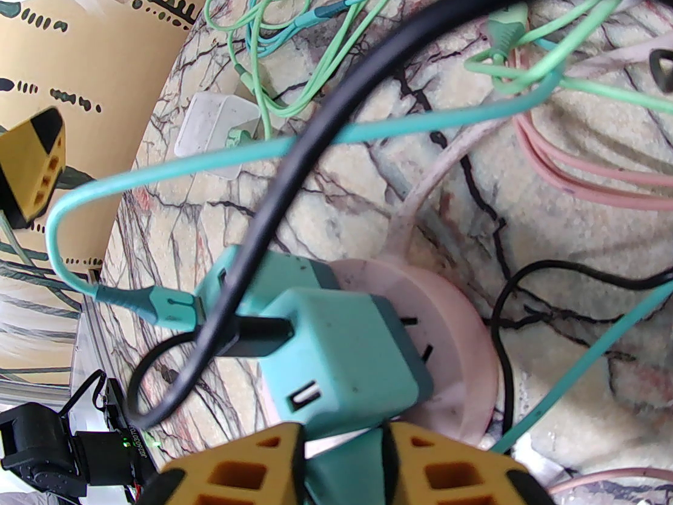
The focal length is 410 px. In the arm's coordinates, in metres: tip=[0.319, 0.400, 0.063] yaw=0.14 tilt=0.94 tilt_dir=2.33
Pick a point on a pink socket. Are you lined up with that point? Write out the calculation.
Pink socket: at (451, 328)
Going straight down, the gripper lands at: (358, 408)
Error right in the image ≈ 0.006 m
Error up in the image ≈ 0.017 m
Image right, in the arm's axes = (cos(yaw), sin(yaw)) = (cos(0.14), sin(0.14)) = (0.990, 0.140)
Image up, in the arm's axes = (-sin(yaw), cos(yaw)) = (-0.140, 0.990)
Move = error right × image right + error up × image up = 0.006 × (0.990, 0.140) + 0.017 × (-0.140, 0.990) = (0.004, 0.018) m
Target = tip + move = (0.319, 0.400) + (0.004, 0.018) = (0.323, 0.418) m
Length of the move = √(0.004² + 0.018²) = 0.018 m
Lined up (within 0.02 m)? 0.018 < 0.02, so yes
